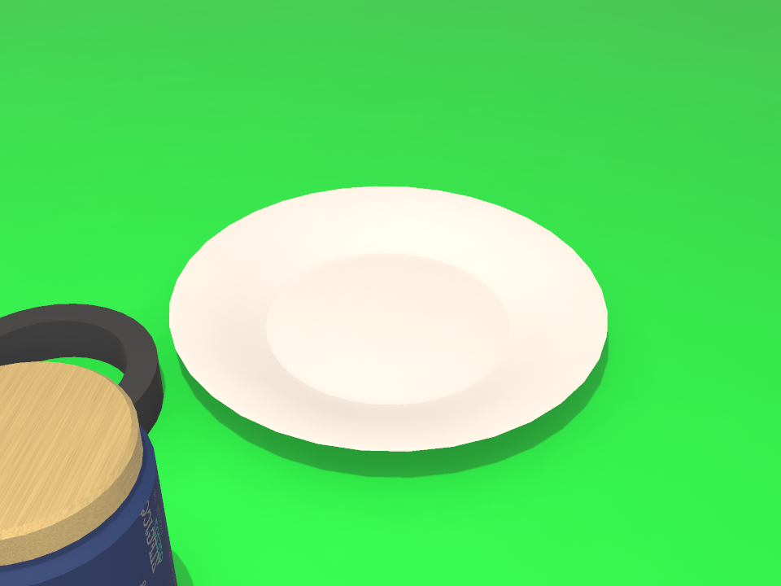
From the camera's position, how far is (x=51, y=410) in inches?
12.86

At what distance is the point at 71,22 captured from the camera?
0.890 metres

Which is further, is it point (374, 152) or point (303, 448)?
point (374, 152)

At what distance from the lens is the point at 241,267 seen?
565 mm

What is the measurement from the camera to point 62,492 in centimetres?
29.8

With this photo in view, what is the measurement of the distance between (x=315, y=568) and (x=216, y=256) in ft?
0.696

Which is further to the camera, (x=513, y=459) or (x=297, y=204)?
(x=297, y=204)

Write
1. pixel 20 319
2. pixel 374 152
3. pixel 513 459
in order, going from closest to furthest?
pixel 513 459 < pixel 20 319 < pixel 374 152

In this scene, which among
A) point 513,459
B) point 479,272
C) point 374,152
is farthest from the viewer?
point 374,152

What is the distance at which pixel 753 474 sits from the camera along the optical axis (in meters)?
0.460

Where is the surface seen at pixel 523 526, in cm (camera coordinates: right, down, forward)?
(5.8, 10.1, 43.3)

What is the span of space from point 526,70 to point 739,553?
49.7 cm

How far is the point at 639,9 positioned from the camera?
94.0 cm

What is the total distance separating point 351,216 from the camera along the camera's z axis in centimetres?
60.8

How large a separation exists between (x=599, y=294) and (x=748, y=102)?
332mm

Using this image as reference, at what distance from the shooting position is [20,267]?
58.4 cm

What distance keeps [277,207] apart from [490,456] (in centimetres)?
21.9

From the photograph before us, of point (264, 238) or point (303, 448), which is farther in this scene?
point (264, 238)

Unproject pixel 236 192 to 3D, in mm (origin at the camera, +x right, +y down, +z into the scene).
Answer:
(-102, -66, 657)

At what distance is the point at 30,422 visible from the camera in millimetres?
322

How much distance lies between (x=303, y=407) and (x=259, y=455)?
0.031m

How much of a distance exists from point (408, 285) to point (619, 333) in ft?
0.394

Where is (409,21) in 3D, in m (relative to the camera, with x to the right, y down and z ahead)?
(0.017, -0.246, 0.905)
